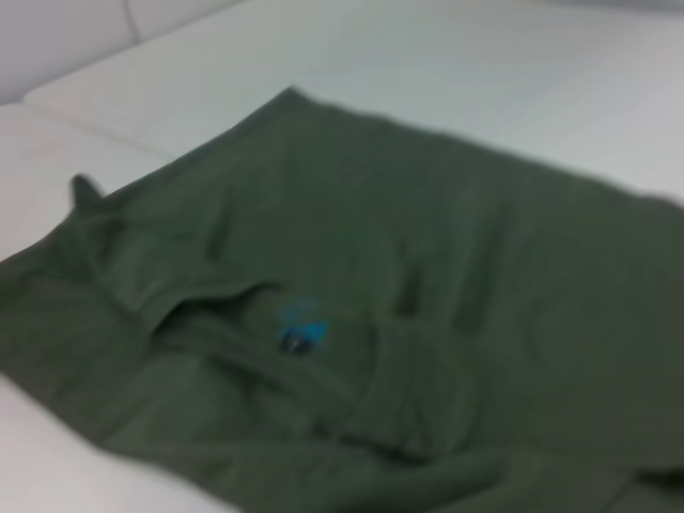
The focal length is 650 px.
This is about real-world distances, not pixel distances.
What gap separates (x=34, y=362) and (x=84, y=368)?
1.44 inches

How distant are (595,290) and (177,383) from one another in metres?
0.259

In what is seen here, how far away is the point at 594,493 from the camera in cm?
29.6

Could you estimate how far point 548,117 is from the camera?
0.572m

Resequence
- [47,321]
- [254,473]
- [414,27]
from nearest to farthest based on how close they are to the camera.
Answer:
1. [254,473]
2. [47,321]
3. [414,27]

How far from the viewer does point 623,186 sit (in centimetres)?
48.1

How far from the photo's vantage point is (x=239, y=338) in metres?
0.406

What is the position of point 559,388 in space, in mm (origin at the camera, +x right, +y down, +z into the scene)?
(112, 69, 347)

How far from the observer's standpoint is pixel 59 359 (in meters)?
0.411

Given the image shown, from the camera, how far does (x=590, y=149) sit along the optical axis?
52.5cm

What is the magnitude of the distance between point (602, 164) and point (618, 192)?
40 millimetres

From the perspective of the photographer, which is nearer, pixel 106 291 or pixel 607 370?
pixel 607 370

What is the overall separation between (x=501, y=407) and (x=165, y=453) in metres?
0.178

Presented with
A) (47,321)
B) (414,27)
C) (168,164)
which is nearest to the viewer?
(47,321)

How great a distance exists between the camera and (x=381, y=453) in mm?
326

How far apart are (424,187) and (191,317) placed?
21.2cm

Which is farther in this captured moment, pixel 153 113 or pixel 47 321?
pixel 153 113

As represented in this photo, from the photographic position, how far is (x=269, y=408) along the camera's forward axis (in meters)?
0.361

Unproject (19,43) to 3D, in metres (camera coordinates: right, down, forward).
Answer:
(-0.400, -0.264, 0.796)

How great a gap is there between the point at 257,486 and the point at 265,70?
1.900 feet

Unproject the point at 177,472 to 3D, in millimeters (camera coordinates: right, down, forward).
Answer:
(-88, 110, 338)

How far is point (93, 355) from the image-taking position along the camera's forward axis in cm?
41.2

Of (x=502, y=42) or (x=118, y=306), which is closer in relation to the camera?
(x=118, y=306)
